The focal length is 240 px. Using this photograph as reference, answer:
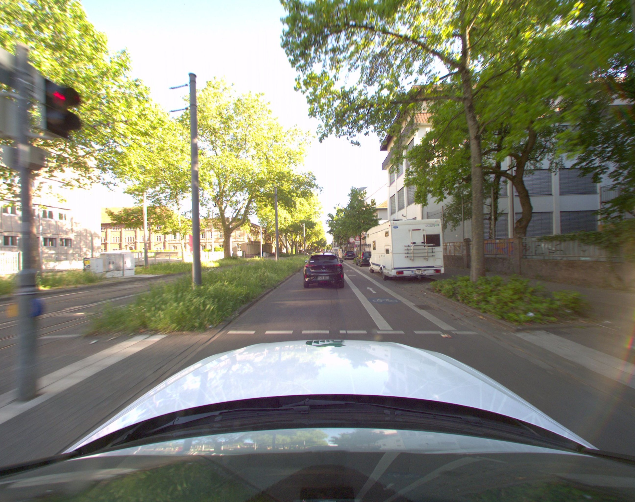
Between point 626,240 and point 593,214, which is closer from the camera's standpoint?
point 626,240

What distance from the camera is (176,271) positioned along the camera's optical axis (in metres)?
18.2

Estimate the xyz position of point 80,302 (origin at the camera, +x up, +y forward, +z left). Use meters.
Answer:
(-1.81, 8.30, 8.42)

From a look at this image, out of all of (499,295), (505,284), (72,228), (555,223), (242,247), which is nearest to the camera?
(499,295)

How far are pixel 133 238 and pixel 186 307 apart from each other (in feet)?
283

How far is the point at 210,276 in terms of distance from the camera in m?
7.86

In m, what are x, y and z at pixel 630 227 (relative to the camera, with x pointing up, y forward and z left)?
(0.58, 6.43, -8.35)

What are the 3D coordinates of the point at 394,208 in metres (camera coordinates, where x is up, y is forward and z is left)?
(4.95, 29.33, -8.98)

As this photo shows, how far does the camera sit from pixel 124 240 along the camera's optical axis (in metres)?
72.1

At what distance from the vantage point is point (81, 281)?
12.4m

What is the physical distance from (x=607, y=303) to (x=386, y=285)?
6.57 meters

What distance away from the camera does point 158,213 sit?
856 inches

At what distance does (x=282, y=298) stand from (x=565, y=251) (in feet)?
33.8

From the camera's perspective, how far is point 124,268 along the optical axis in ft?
51.3

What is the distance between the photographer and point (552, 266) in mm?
9081

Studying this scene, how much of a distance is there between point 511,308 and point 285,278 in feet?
32.0

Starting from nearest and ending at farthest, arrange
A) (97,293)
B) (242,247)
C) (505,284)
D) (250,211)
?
(505,284) → (97,293) → (250,211) → (242,247)

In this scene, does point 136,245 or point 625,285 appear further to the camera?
point 136,245

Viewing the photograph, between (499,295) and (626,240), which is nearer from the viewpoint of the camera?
(499,295)

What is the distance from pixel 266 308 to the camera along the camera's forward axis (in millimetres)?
6478

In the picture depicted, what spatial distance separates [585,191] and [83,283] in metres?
36.9

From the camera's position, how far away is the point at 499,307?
5185mm

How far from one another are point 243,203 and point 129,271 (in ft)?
68.2
